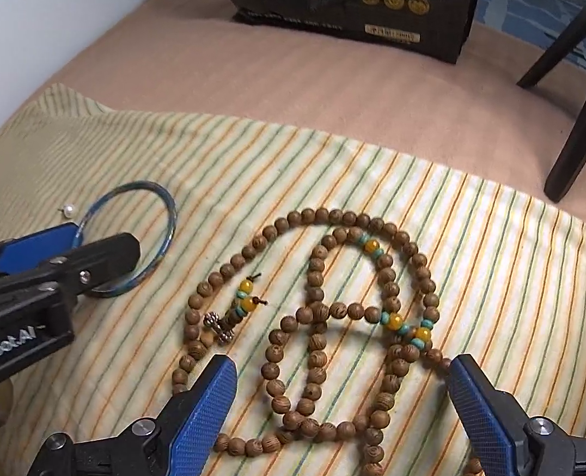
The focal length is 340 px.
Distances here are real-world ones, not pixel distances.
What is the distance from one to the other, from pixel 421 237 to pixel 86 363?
0.168 m

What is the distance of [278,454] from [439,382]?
6.7cm

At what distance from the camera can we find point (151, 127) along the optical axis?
20.5 centimetres

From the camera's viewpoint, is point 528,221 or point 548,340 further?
point 528,221

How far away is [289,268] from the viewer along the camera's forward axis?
142mm

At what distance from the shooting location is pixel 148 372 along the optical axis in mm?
125

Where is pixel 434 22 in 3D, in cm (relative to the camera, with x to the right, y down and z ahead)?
(10.1, -17.2, 20.4)

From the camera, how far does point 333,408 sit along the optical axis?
4.33 inches

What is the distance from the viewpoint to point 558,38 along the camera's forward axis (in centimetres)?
15.8

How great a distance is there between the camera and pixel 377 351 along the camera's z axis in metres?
0.120

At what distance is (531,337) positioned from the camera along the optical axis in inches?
4.37

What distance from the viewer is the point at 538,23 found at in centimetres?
33.9

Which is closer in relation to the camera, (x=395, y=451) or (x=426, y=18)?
(x=395, y=451)

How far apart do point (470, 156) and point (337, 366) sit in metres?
0.139

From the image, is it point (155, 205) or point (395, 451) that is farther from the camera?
point (155, 205)

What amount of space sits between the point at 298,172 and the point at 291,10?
0.199m

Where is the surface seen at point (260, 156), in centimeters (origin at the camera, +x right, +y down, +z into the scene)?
(-1.8, -4.5, 17.9)
